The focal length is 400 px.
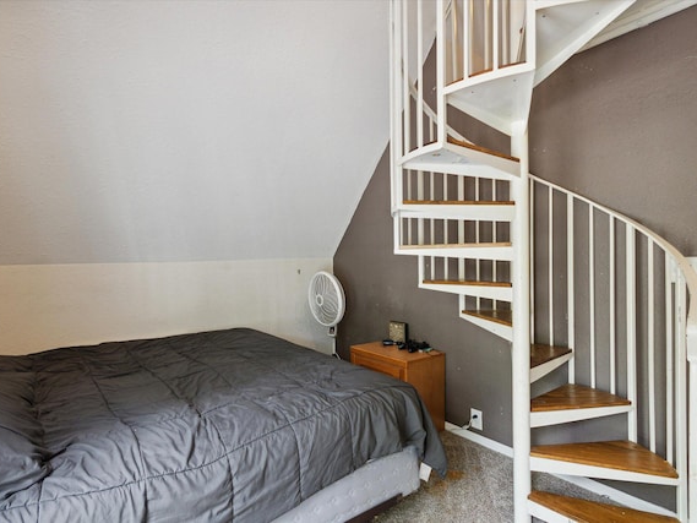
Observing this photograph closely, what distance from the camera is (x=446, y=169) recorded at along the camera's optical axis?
78.7 inches

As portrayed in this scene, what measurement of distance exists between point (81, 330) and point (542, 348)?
10.5ft

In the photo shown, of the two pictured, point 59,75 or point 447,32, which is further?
point 447,32

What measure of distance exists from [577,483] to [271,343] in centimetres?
206

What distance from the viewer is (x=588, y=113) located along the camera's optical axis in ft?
7.30

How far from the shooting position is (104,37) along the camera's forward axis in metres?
1.96

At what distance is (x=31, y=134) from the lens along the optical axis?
2.14 m

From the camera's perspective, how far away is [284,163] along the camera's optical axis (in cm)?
312

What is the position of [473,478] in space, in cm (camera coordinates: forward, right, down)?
(234, 72, 125)

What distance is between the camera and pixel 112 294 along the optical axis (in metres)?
3.12

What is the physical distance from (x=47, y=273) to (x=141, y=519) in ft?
7.71

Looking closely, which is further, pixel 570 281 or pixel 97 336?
pixel 97 336

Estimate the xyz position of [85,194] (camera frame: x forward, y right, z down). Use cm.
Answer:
(257, -173, -44)

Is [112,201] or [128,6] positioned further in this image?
[112,201]

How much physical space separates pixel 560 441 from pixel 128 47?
3.25 metres

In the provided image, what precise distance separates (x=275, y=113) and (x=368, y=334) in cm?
212

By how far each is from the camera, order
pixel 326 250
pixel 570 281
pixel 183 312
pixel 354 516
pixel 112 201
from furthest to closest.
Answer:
pixel 326 250
pixel 183 312
pixel 112 201
pixel 570 281
pixel 354 516

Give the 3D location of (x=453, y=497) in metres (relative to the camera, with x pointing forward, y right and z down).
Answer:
(2.14, 0.55, 1.25)

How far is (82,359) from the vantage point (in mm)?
2516

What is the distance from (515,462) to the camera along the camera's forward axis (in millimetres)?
1870

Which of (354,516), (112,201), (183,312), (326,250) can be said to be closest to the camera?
(354,516)

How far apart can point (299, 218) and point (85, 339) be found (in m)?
1.98

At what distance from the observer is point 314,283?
3.69 m
